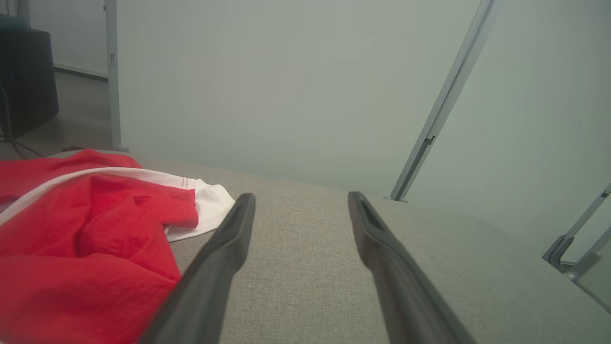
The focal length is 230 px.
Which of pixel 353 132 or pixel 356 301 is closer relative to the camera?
pixel 356 301

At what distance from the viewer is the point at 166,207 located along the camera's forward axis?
253 mm

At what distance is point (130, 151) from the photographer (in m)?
0.722

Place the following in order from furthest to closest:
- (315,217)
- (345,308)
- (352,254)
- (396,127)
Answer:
(396,127), (315,217), (352,254), (345,308)

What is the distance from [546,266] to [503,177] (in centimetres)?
55.5

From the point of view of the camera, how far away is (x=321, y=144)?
2.518 feet

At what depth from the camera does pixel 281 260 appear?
0.913 feet

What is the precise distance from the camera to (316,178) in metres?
0.823

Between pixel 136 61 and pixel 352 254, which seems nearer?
pixel 352 254

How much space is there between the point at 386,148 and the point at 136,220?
29.34 inches

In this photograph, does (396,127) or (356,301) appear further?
(396,127)

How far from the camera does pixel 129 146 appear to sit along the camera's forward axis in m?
0.713

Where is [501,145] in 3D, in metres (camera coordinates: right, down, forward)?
(0.716, -0.136, 0.833)

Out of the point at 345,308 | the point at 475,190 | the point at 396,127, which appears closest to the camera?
the point at 345,308

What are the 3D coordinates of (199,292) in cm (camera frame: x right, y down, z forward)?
(-2.8, 2.9, 6.1)

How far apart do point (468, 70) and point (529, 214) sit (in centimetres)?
76.6

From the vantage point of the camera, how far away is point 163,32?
1.919 ft

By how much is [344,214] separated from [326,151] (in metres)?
0.402

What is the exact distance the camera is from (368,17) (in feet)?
2.033

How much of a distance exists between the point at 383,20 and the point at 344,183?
50.0 cm

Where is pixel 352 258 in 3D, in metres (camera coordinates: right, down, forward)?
(0.062, 0.102, 0.313)

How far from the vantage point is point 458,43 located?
0.668 metres

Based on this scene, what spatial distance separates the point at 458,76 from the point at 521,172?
0.516 m
